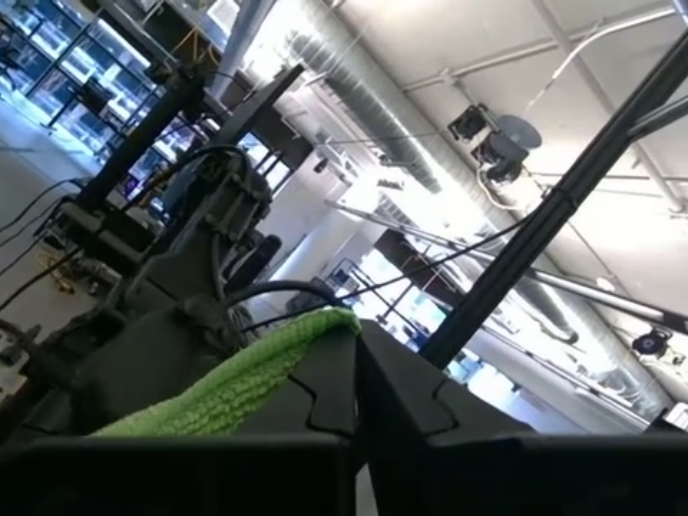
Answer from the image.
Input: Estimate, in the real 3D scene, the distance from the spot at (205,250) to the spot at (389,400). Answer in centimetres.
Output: 32 cm
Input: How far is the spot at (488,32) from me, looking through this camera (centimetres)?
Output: 313 cm
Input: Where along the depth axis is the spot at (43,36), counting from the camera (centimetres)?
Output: 447 cm
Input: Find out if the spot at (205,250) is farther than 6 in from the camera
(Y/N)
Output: Y
